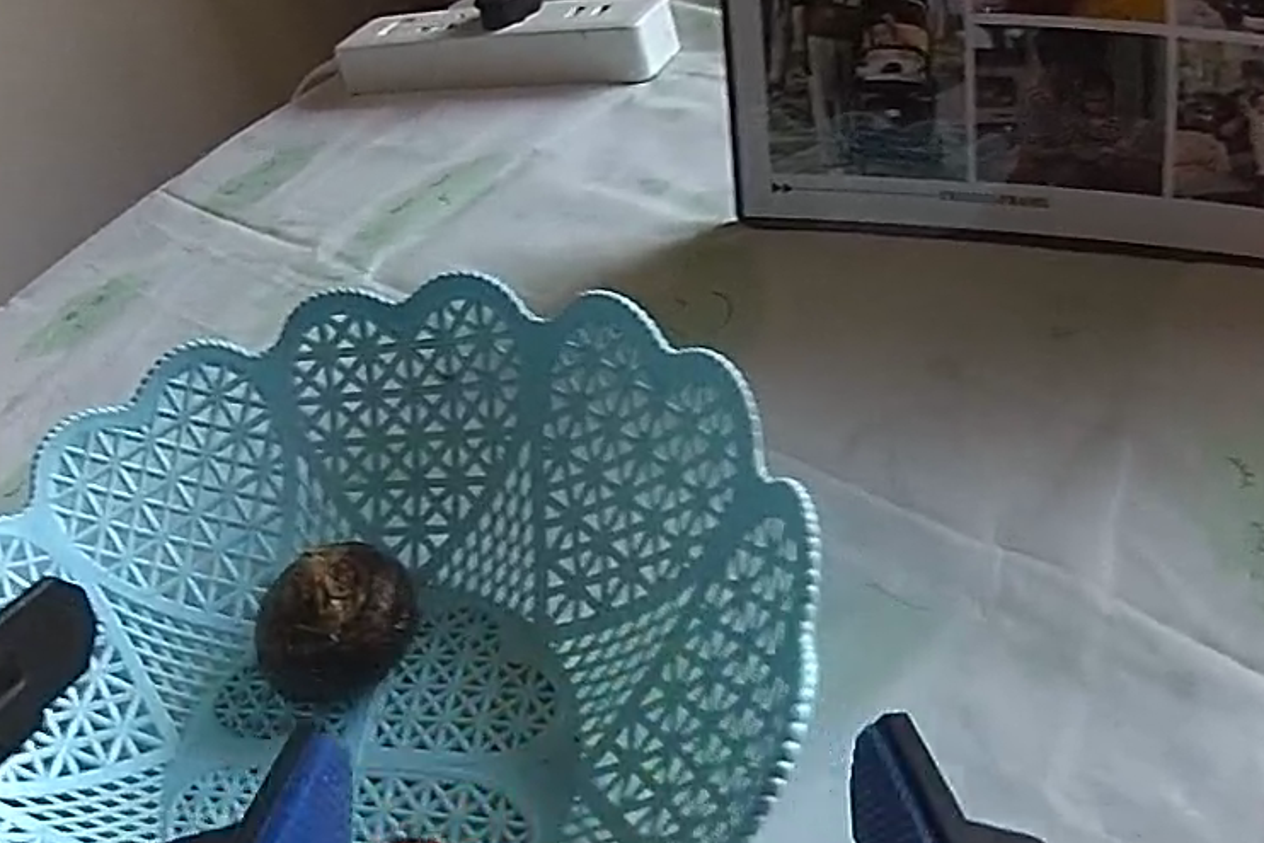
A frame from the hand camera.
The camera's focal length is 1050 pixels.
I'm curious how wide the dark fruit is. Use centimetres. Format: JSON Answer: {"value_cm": 4}
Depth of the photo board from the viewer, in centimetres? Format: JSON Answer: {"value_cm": 27}
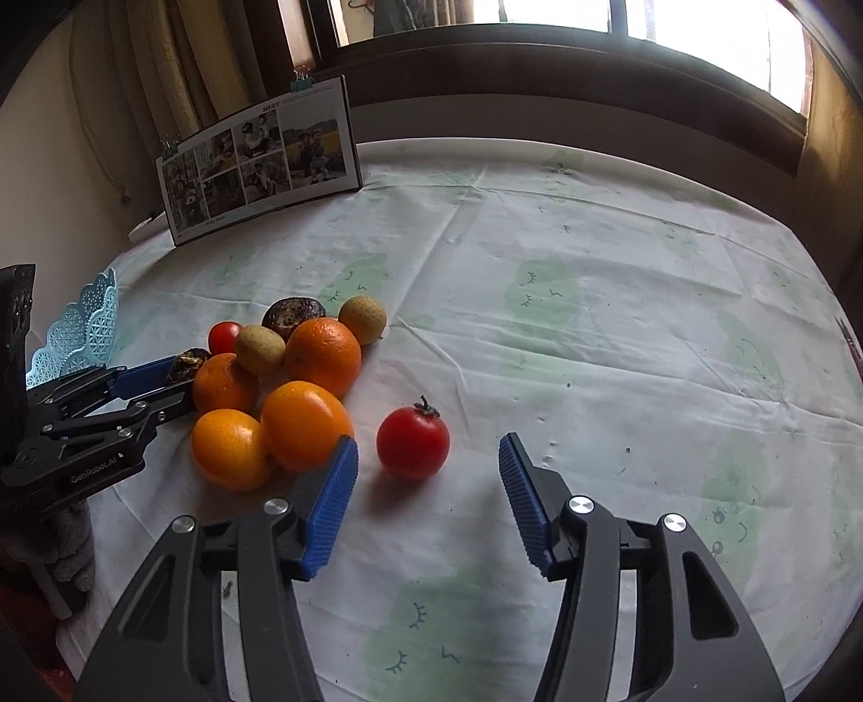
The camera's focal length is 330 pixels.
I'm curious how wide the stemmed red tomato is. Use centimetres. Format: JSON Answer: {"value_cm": 3}
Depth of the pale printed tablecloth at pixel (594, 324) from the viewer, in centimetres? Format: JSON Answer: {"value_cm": 17}
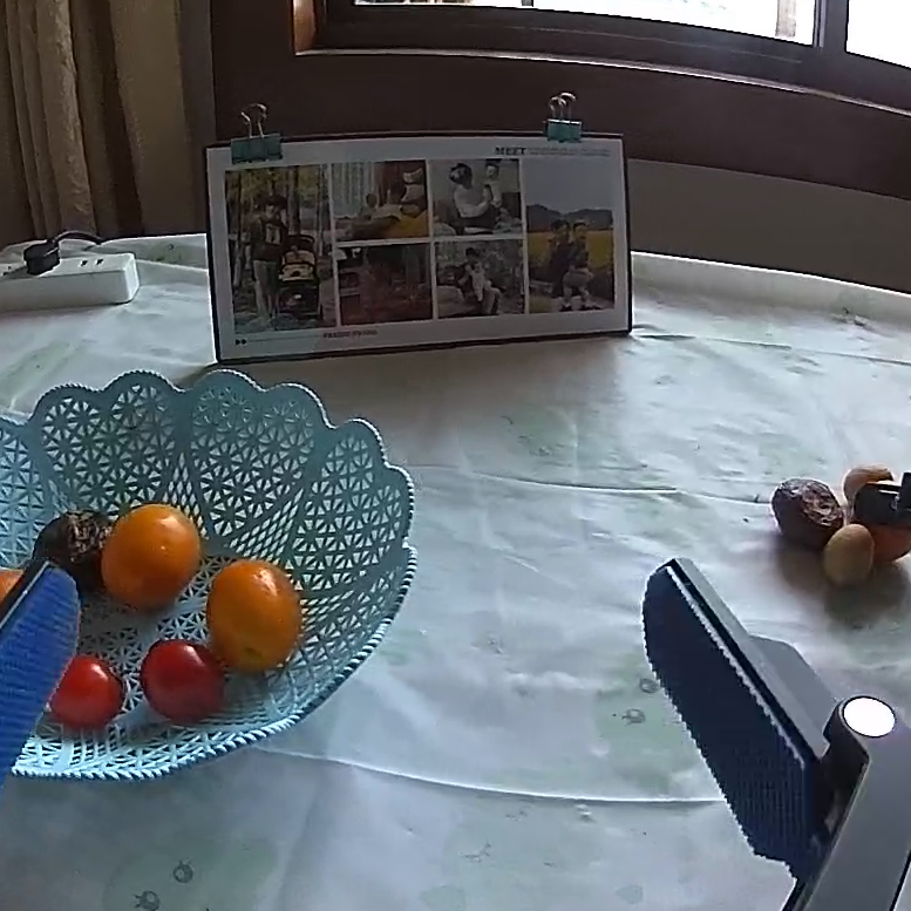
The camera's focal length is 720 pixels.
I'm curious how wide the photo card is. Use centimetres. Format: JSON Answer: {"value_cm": 14}
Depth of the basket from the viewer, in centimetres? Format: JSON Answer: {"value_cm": 33}
